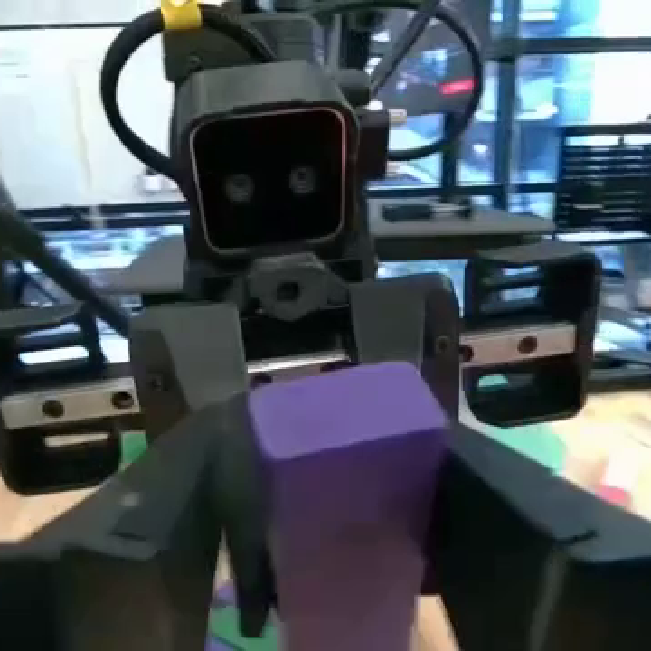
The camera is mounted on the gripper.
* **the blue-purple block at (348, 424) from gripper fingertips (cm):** 3.5
